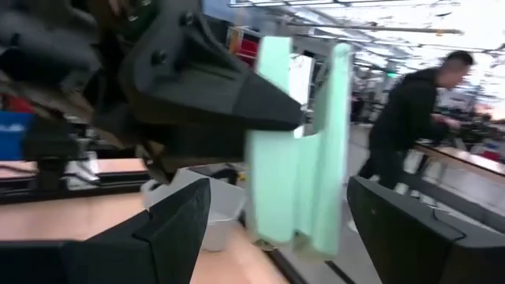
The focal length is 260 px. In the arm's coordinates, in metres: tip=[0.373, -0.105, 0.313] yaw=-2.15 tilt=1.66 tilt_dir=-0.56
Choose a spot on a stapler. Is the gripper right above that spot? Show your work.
Stapler: pixel (304, 142)
Where the gripper would land: (278, 187)
Offset right in the picture ≈ 0.009 m
Offset up in the picture ≈ 0.017 m
Picture right, in the arm's axes = (cos(yaw), sin(yaw)) = (cos(-2.15), sin(-2.15)) = (-0.547, -0.837)
Picture up, in the arm's axes = (-sin(yaw), cos(yaw)) = (0.837, -0.547)
Move = offset right × picture right + offset up × picture up = 0.009 × (-0.547, -0.837) + 0.017 × (0.837, -0.547) = (0.009, -0.017) m
Target = tip + move = (0.373, -0.105) + (0.009, -0.017) = (0.382, -0.122) m
Length of the move = √(0.009² + (-0.017)²) = 0.019 m
Lined up (within 0.02 m)? 0.019 < 0.02, so yes
